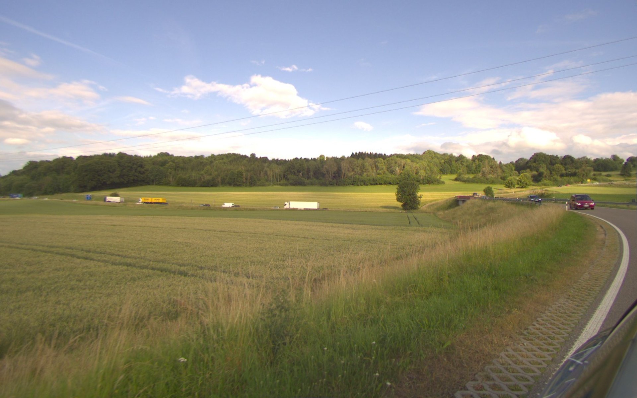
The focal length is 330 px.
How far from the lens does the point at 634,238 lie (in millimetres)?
12063

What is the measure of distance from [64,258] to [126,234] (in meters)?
14.8

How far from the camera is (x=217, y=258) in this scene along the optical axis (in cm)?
2402

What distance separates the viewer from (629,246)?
33.8 ft

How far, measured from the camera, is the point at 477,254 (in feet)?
30.7

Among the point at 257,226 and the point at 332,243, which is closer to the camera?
the point at 332,243

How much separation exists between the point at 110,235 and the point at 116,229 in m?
9.07

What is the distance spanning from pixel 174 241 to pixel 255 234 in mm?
10050

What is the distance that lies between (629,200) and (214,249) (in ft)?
155

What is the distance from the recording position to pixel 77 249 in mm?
24655

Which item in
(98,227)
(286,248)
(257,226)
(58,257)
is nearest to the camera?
(58,257)

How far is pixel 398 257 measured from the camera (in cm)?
2802

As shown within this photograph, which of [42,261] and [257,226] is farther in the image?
[257,226]

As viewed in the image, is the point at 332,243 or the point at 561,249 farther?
the point at 332,243

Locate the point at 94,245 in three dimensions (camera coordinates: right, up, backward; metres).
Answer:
(-18.20, -3.98, -27.25)

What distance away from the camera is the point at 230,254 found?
26.3m

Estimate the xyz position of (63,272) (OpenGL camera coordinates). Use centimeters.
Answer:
(-1392, -410, -1825)

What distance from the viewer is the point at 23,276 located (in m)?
16.8

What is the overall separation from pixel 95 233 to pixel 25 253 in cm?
1505

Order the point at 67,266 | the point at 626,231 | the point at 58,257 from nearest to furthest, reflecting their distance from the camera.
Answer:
the point at 626,231, the point at 67,266, the point at 58,257

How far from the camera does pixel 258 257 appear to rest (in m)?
25.4

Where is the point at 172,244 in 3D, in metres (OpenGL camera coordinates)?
(-12.69, -4.23, -29.54)

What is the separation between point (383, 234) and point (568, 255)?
39.1 metres
